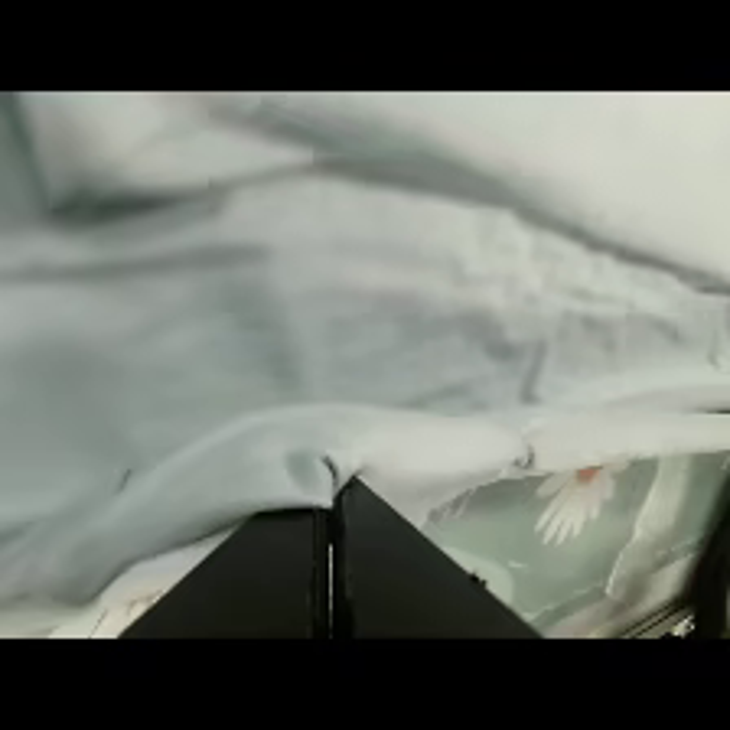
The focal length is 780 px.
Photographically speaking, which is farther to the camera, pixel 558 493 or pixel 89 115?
pixel 558 493

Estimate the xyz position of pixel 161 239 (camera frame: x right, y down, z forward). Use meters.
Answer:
(-0.051, -0.039, 0.222)

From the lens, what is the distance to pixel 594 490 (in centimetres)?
50.2

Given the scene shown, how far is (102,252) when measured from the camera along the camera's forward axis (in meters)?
0.211

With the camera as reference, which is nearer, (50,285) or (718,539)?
(50,285)

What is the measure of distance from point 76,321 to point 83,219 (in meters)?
0.028

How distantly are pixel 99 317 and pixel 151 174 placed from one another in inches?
1.65

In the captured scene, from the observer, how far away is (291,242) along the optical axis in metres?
0.253

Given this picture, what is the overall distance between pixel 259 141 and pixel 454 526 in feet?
0.777

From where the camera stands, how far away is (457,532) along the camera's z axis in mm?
403

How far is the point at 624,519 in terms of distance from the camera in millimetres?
554

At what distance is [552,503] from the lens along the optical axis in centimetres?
46.5

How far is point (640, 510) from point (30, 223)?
1.624ft

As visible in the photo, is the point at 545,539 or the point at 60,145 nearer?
the point at 60,145

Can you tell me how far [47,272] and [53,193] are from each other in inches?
0.80

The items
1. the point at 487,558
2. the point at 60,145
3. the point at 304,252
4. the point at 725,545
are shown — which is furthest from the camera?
the point at 725,545

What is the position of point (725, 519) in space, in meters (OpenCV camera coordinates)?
(0.340, 0.126, 0.692)

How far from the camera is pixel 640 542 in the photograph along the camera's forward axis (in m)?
0.593

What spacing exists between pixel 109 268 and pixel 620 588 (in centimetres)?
51.2

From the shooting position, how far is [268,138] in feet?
0.762

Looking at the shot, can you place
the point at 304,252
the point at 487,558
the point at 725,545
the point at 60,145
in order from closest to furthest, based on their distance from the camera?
the point at 60,145 < the point at 304,252 < the point at 487,558 < the point at 725,545

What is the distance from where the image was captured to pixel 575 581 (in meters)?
0.534

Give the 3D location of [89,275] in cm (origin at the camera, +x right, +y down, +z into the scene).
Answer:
(-6.8, -2.8, 21.1)
